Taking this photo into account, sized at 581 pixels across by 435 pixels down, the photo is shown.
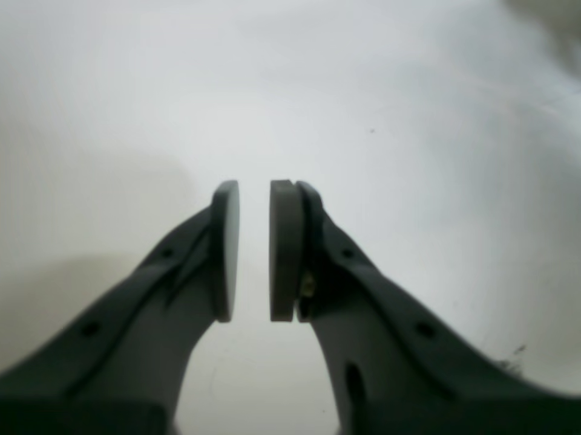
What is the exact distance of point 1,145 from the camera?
191 mm

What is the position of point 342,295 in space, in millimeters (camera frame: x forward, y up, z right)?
(82, -19, 12)

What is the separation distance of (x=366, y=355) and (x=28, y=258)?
0.208 metres

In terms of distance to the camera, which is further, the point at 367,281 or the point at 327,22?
the point at 327,22

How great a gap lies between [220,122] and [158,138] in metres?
0.038

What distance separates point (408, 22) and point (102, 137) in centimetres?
19.5

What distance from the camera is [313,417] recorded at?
0.596ft

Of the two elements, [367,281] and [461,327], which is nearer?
[367,281]

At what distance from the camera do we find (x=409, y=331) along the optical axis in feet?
0.206

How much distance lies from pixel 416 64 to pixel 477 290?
133mm

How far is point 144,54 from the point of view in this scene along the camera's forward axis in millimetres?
197

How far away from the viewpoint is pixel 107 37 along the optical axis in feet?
0.648

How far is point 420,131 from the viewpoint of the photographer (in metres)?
0.195

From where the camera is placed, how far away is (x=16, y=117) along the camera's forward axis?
19.2 centimetres

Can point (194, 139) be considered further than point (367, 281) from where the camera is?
Yes

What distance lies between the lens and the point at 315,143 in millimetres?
193

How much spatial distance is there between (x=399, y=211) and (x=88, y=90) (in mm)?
202

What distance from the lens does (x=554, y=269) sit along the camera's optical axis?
188 millimetres

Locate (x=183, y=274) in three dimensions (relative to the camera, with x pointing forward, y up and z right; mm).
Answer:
(78, -14, -26)

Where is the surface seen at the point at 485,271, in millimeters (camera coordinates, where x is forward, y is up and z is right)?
(188, -30, 106)

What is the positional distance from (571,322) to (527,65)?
0.474 feet
